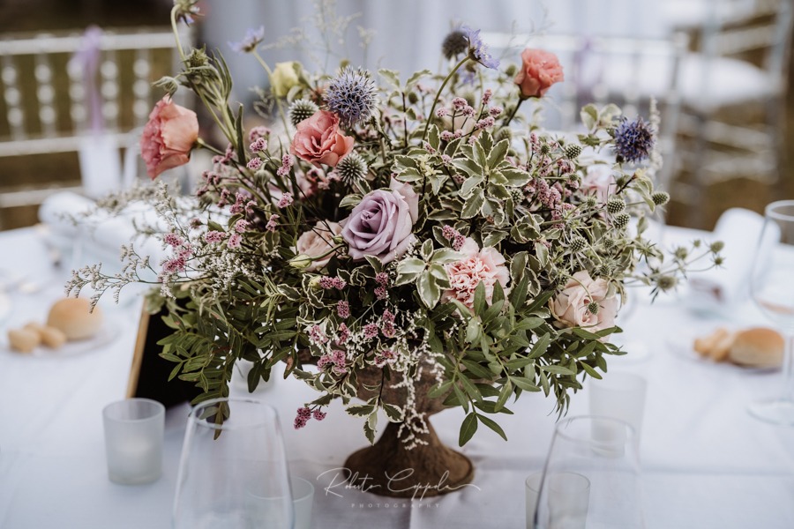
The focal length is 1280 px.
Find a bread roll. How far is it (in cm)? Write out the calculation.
Position in the image: (75, 318)
Endpoints: (49, 312), (101, 324)
Size in the image = sqrt((101 - 49)^2 + (324 - 312)^2) = 53 px
Physical size ≈ 7.0 cm
Distance = focal length * physical size / size in the image = 1280 * 7.0 / 53 = 169.1 cm
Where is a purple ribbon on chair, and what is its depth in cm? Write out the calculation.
Position in the image: (90, 73)
Endpoints: (88, 26), (95, 133)
Size in the image = sqrt((95 - 88)^2 + (133 - 26)^2) = 107 px
Physical size ≈ 23.0 cm
Distance = focal length * physical size / size in the image = 1280 * 23.0 / 107 = 275.1 cm
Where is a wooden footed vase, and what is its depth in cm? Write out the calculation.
Position in the image: (403, 461)
Endpoints: (370, 371), (429, 495)
Size in the image = sqrt((429 - 370)^2 + (495 - 371)^2) = 137 px
Physical size ≈ 15.1 cm
Distance = focal length * physical size / size in the image = 1280 * 15.1 / 137 = 141.1 cm
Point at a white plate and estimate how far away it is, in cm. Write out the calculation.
Position in the image: (691, 354)
Endpoints: (667, 337), (779, 369)
Size in the image = sqrt((779 - 667)^2 + (369 - 337)^2) = 116 px
Physical size ≈ 15.7 cm
Distance = focal length * physical size / size in the image = 1280 * 15.7 / 116 = 173.2 cm
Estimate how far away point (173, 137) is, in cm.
131.5
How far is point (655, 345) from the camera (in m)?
1.73
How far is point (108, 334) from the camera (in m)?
1.71
